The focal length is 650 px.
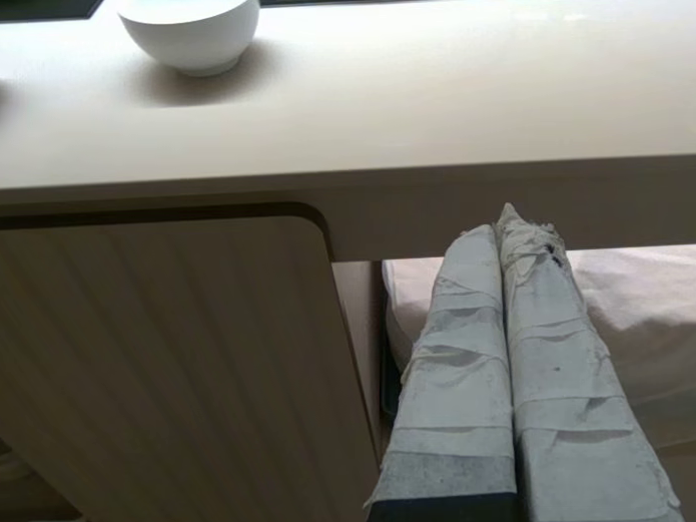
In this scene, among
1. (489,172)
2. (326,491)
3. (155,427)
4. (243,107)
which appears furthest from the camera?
(326,491)

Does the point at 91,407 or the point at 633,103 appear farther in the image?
the point at 91,407

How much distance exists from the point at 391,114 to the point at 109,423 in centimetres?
45.8

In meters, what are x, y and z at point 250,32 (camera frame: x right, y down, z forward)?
(-0.077, -0.189, 0.557)

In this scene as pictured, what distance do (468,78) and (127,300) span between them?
337mm

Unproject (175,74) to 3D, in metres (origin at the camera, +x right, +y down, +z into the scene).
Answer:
(-0.142, -0.157, 0.578)

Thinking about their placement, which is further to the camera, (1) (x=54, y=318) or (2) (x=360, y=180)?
(1) (x=54, y=318)

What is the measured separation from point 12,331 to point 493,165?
1.463 ft

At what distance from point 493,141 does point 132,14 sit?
308 mm

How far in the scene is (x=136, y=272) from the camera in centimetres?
54.6

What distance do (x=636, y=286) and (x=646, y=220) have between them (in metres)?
0.278

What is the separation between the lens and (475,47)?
555 millimetres

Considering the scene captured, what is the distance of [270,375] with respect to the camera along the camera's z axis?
639 mm

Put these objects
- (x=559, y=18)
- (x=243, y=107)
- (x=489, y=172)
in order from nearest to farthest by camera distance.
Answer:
(x=489, y=172) < (x=243, y=107) < (x=559, y=18)

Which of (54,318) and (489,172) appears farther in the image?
(54,318)

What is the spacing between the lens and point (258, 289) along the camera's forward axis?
1.802 ft

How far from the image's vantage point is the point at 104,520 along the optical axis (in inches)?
35.52

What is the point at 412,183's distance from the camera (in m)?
0.458

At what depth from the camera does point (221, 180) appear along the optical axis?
469 millimetres

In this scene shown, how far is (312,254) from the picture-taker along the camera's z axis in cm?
51.3

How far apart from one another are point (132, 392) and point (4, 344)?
0.392ft

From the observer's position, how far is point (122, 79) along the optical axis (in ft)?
1.909

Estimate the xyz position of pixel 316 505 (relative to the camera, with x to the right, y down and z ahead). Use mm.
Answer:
(-37, 318, 844)
